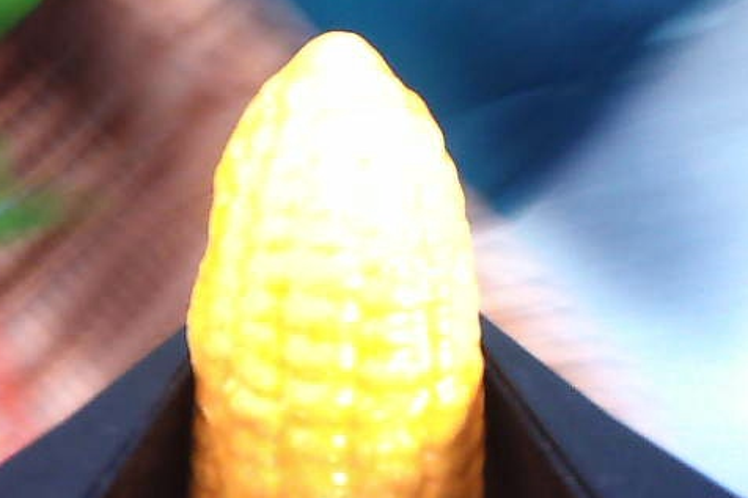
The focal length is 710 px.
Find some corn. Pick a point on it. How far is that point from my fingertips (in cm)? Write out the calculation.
Where the fingertips would meet: at (344, 331), depth ≈ 12.3 cm
Corn: at (335, 330), depth ≈ 7.9 cm
Forward = object depth - fingertip depth = 7.9 - 12.3 = -4.4 cm
Right of the fingertips ≈ -0.1 cm
Down from the fingertips ≈ -1.1 cm
Straight-line distance = √(forward² + right² + down²) = √((-4.4)² + (-0.1)² + (-1.1)²) = 4.5 cm
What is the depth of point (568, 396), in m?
0.090
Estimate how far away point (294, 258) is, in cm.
8.3
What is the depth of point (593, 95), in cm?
25.7
